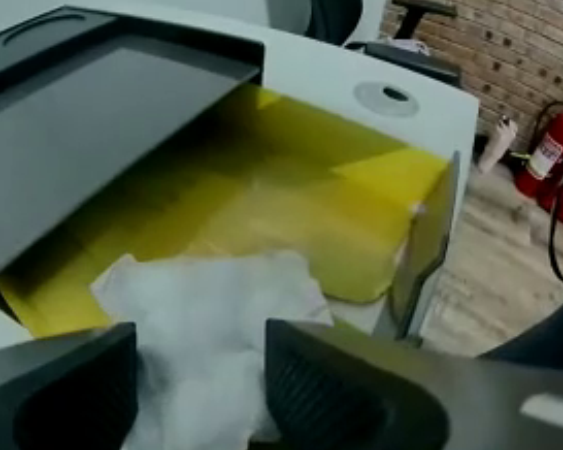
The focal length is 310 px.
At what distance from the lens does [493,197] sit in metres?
1.384

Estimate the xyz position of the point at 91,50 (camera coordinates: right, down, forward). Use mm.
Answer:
(-156, -146, 202)

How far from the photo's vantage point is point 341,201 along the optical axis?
20.5 centimetres

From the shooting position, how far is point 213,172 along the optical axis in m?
0.204

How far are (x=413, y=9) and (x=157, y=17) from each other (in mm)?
932

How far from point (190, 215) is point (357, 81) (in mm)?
246

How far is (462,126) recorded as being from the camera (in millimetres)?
293

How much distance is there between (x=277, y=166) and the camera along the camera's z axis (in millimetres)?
215

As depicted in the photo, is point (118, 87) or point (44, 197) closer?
point (44, 197)

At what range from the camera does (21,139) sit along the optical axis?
138 mm

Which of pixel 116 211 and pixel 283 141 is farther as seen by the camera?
pixel 283 141

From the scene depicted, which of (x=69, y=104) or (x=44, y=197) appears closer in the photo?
(x=44, y=197)

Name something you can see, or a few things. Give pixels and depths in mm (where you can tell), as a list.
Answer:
- yellow liner (252,199): 196 mm
- white crumpled paper (207,314)

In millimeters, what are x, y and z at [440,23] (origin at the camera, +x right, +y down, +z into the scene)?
(914, -1037, 1450)

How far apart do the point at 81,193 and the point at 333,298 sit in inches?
5.46

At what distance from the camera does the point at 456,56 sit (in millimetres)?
1517

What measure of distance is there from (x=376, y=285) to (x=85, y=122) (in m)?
0.193

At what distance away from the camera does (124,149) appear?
0.145 metres
